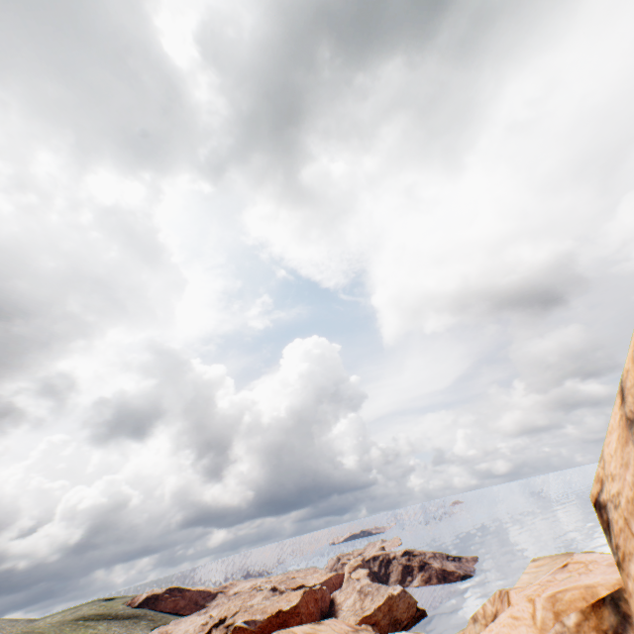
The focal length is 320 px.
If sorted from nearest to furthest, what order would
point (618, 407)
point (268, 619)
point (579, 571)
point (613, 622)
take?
point (613, 622) → point (618, 407) → point (579, 571) → point (268, 619)

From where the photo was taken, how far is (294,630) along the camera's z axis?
653 inches

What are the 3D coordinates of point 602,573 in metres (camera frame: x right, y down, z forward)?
(7.33, 6.56, 8.12)

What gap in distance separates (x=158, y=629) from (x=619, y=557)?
112m

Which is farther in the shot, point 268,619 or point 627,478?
point 268,619

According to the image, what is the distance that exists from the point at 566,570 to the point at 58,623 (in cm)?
11890

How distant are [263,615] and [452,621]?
4395 cm

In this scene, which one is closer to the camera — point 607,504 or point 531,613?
point 607,504

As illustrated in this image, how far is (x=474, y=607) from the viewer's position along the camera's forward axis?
77.6 metres

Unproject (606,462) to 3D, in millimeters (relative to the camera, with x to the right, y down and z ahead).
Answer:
(4777, 2393, 5227)

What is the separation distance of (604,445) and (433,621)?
10230cm

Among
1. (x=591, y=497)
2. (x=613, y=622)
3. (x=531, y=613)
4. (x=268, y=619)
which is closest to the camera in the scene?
(x=613, y=622)

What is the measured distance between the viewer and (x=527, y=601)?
330 inches

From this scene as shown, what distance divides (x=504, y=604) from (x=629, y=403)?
10023 mm

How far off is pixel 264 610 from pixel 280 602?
405cm

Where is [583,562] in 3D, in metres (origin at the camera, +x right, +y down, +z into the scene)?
(7.73, 7.10, 9.18)

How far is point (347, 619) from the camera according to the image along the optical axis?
7481 cm

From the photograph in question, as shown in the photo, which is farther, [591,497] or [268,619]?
[268,619]

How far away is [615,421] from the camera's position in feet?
16.5

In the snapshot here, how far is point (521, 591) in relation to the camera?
958cm

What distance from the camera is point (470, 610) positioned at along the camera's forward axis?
76.5 m

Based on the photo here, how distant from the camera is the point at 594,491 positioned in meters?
5.64

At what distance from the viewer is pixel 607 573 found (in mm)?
8016
